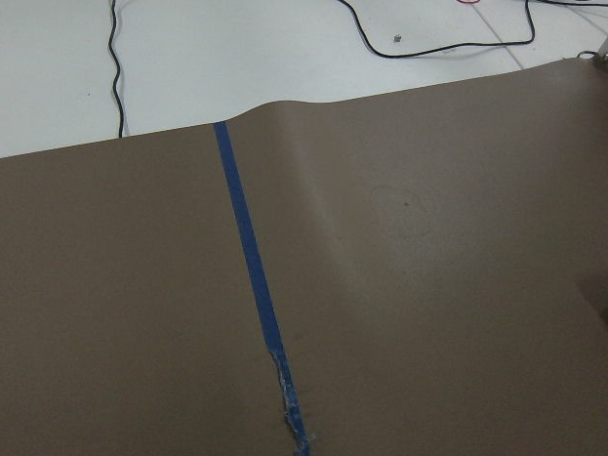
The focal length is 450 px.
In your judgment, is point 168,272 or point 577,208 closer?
point 168,272

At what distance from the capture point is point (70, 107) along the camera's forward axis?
1.718ft

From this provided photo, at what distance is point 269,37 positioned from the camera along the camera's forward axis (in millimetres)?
608

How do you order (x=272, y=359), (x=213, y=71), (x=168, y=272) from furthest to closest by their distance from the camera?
(x=213, y=71), (x=168, y=272), (x=272, y=359)

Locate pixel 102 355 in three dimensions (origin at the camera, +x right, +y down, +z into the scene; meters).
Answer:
(-0.122, 0.078, 0.274)

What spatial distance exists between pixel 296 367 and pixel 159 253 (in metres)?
0.122

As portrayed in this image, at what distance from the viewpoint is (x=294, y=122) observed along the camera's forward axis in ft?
1.244

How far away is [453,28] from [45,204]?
56.8cm

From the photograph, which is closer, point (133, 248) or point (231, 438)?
point (231, 438)

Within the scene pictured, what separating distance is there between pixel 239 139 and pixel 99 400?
0.214 meters

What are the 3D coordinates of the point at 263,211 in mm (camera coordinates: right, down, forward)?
(-29, -12, 334)

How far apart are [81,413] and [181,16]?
0.544 meters

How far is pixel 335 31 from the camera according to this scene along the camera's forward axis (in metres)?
0.622

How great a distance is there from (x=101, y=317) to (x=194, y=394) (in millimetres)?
79

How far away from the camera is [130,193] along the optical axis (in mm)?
337

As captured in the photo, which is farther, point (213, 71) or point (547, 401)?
point (213, 71)

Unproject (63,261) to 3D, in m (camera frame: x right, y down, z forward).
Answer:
(-0.163, 0.022, 0.306)

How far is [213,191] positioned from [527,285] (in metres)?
0.232

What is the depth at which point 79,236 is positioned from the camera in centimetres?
31.6

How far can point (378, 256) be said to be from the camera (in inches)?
12.51

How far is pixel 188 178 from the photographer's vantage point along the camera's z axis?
1.138 feet

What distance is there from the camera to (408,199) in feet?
1.132

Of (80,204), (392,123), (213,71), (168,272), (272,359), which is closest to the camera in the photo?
(272,359)
